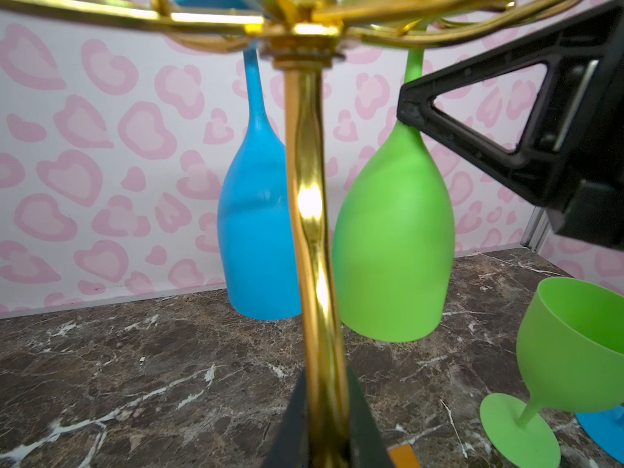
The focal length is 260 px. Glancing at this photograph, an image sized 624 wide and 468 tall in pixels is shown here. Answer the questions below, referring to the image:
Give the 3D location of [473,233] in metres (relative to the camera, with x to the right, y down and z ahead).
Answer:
(0.377, -0.002, 0.592)

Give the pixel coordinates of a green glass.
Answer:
[585, 348]

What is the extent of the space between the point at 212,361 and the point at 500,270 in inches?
21.49

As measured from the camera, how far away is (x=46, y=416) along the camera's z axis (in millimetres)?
302

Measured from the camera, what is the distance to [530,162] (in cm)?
10.1

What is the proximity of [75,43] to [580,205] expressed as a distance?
49.2 centimetres

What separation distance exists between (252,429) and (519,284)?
51.1cm

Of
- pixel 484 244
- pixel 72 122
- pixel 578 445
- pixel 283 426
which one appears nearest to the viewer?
pixel 283 426

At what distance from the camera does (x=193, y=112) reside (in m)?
0.385

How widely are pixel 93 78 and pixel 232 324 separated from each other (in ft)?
1.163

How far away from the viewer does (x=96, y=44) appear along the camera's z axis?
0.335 meters

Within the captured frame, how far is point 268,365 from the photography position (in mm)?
348

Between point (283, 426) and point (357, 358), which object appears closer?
point (283, 426)

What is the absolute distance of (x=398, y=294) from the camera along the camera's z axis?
15.1 cm

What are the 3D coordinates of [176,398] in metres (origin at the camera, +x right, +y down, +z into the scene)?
(-0.157, 0.180, 0.314)

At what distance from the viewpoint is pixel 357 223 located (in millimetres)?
154

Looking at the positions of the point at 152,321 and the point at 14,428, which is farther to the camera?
the point at 152,321

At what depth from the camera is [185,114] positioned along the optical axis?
384mm
